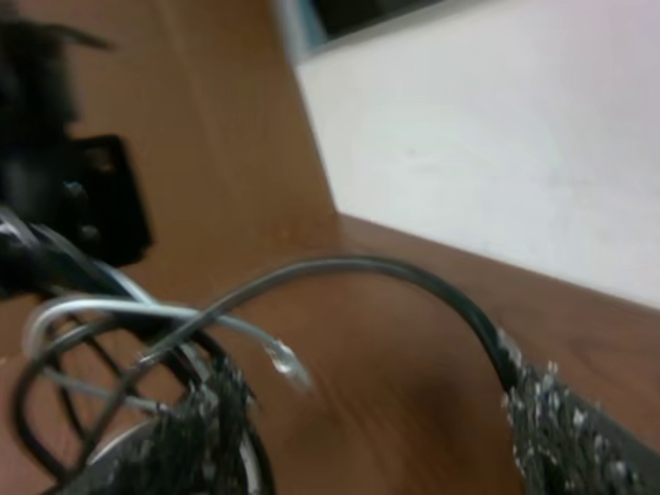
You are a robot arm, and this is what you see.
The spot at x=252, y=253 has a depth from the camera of 39.2 in.
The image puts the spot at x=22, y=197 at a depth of 7.4 in.
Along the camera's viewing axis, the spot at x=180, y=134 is 36.0 in out.
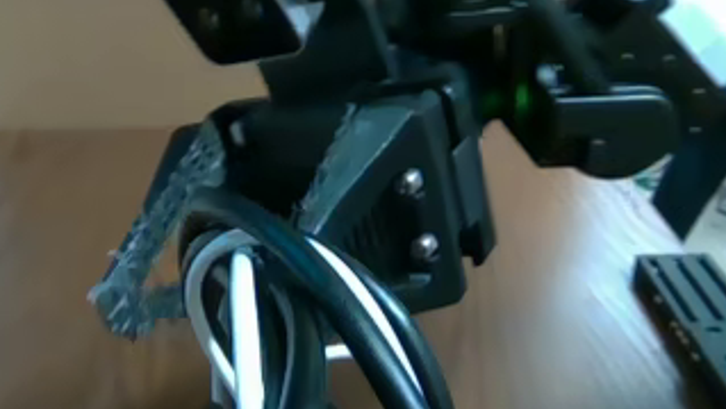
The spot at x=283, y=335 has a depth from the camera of 3.8 in.
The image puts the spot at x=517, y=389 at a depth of 21.7 in.
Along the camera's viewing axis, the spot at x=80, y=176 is 33.0 in out.
